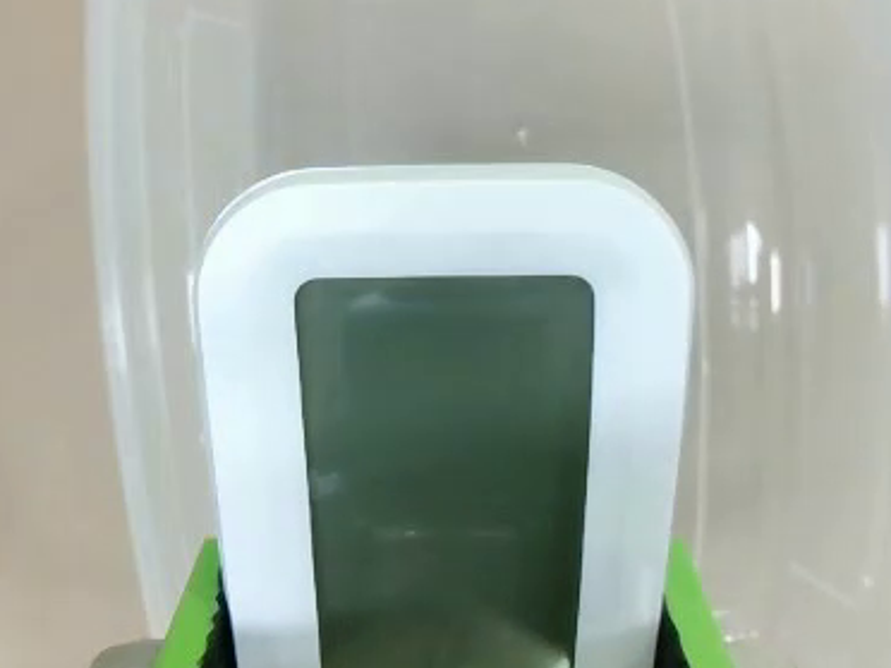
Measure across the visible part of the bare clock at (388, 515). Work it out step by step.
Real span ≈ 6.0 cm
Edge pixels: (221, 515), (669, 515)
Span in the image = 669 − 221 = 448 px
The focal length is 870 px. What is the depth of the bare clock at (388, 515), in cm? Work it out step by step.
Distance from the camera = focal length × real span / span in the image = 870 × 6.0 / 448 = 11.7 cm
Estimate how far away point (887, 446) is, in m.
0.28
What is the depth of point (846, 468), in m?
0.28
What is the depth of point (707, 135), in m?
0.28
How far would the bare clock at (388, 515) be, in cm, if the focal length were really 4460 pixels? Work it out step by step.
Distance from the camera = focal length × real span / span in the image = 4460 × 6.0 / 448 = 59.7 cm
